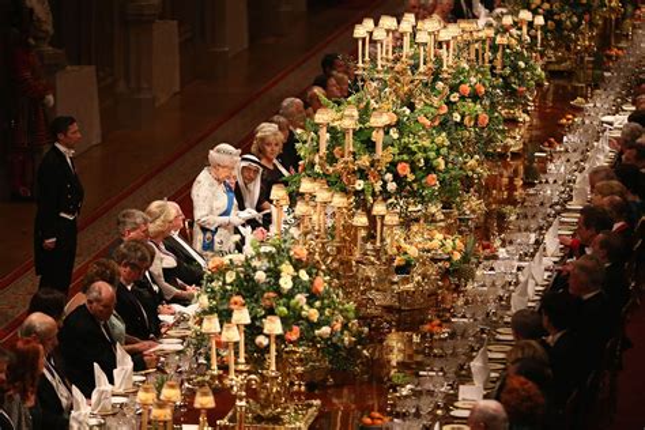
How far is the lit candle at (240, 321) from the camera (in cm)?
1321.8
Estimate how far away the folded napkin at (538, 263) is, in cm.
1787.7
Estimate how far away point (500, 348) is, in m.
15.732
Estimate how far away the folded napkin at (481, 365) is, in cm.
1450.6
